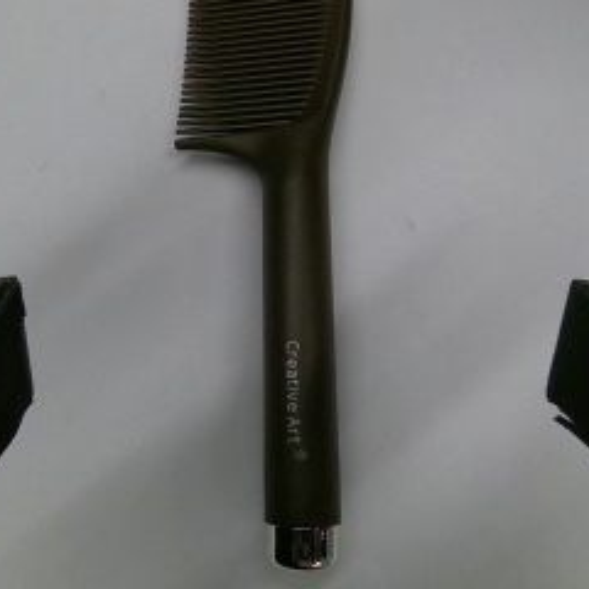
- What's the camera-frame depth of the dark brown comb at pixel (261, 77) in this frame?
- 16.0 centimetres
